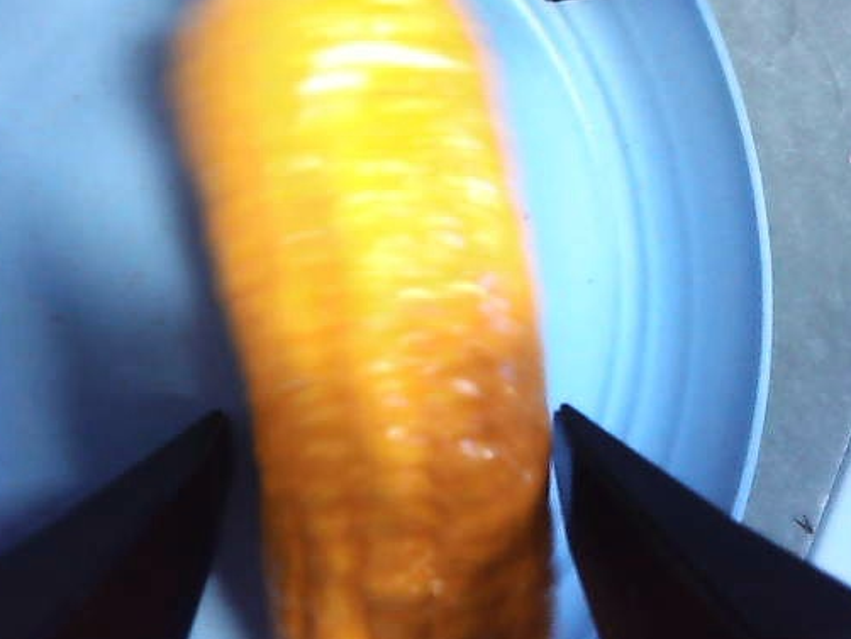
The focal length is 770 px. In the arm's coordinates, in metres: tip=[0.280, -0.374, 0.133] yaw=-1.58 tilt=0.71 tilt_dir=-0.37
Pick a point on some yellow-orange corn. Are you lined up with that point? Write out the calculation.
Yellow-orange corn: pixel (365, 297)
Where the gripper would land if it went straight down: (400, 430)
Gap right in the image ≈ -0.010 m
Gap up in the image ≈ 0.017 m
Image right, in the arm's axes = (cos(yaw), sin(yaw)) = (cos(-1.58), sin(-1.58)) = (-0.009, -1.000)
Image up, in the arm's axes = (-sin(yaw), cos(yaw)) = (1.000, -0.009)
Move = gap right × image right + gap up × image up = -0.010 × (-0.009, -1.000) + 0.017 × (1.000, -0.009) = (0.017, 0.010) m
Target = tip + move = (0.280, -0.374) + (0.017, 0.010) = (0.297, -0.364) m
Distance to move = √(0.017² + 0.010²) = 0.01972 m
Lined up (within 0.02 m)? 0.01972 < 0.02, so yes
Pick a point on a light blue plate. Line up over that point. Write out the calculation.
Light blue plate: pixel (9, 177)
Where the gripper would land if it went straight down: (400, 430)
Gap right in the image ≈ -0.064 m
Gap up in the image ≈ 0.043 m
Image right, in the arm's axes = (cos(yaw), sin(yaw)) = (cos(-1.58), sin(-1.58)) = (-0.009, -1.000)
Image up, in the arm's axes = (-sin(yaw), cos(yaw)) = (1.000, -0.009)
Move = gap right × image right + gap up × image up = -0.064 × (-0.009, -1.000) + 0.043 × (1.000, -0.009) = (0.044, 0.064) m
Target = tip + move = (0.280, -0.374) + (0.044, 0.064) = (0.324, -0.310) m
Distance to move = √(0.044² + 0.064²) = 0.078 m
Already lined up (within 0.02 m)? 0.078 ≥ 0.02, so no
